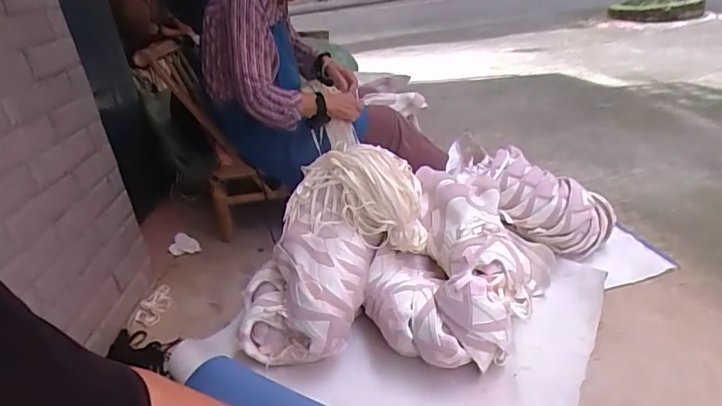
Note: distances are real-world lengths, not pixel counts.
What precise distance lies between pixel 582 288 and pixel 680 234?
47.7 cm

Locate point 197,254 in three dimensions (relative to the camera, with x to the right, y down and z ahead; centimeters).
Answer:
(-48.9, 15.4, 156.5)

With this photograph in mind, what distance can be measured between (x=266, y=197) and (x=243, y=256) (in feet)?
0.652

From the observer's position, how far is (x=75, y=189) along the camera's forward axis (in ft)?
3.662

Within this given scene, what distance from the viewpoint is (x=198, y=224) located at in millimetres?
1718

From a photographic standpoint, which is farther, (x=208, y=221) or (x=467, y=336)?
(x=208, y=221)

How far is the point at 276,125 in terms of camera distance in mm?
1394

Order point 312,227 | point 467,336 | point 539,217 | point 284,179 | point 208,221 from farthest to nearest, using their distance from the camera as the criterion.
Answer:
1. point 208,221
2. point 284,179
3. point 539,217
4. point 312,227
5. point 467,336

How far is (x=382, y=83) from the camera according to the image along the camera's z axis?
1.836 m

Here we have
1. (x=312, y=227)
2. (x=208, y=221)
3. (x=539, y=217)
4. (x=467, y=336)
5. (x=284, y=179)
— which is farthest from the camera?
(x=208, y=221)

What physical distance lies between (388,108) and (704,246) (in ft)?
3.189

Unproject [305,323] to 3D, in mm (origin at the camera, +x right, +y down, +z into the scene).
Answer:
(-105, 230, 1001)

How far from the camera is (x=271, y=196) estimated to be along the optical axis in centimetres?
159.0

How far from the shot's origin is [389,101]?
64.94 inches

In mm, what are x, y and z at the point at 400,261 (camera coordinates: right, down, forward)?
(87, 129, 1156)

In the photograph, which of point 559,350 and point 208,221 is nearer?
point 559,350

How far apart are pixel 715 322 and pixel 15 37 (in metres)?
1.602

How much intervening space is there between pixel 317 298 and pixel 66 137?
2.061 ft

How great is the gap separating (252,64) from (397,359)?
816 millimetres

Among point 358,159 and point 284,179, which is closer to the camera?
point 358,159

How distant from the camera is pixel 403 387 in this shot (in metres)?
1.037

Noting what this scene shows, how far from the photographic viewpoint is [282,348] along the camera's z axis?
107.5cm

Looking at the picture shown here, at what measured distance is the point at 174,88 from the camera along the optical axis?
58.92 inches
